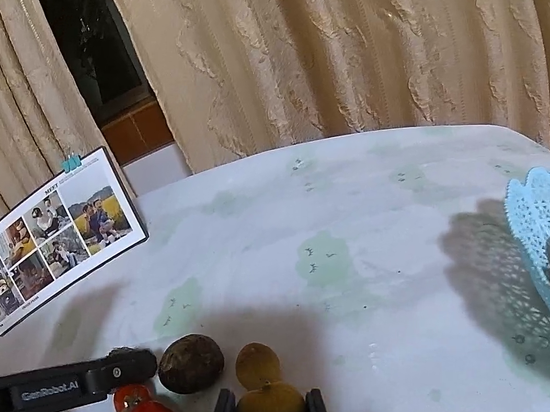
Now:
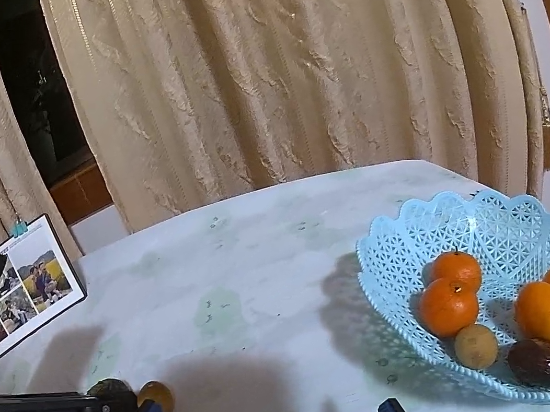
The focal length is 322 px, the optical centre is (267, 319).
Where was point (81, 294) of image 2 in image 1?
[143, 235]
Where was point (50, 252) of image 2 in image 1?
[107, 188]
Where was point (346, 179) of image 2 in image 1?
[440, 135]
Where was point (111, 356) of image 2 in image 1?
[188, 306]
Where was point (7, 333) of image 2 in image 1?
[53, 278]
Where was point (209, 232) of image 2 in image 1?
[292, 174]
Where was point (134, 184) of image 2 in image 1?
[196, 123]
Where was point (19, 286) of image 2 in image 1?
[69, 226]
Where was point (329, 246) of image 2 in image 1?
[438, 202]
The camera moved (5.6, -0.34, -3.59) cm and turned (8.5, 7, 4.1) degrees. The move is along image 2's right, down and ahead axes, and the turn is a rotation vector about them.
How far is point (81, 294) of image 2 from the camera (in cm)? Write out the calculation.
Match in image 1: (143, 235)
Lens distortion: too large to triangulate
Depth by eye ≈ 41.2 cm
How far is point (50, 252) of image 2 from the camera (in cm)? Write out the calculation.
Match in image 1: (107, 188)
Lens distortion: too large to triangulate
Depth by eye ≈ 38.1 cm
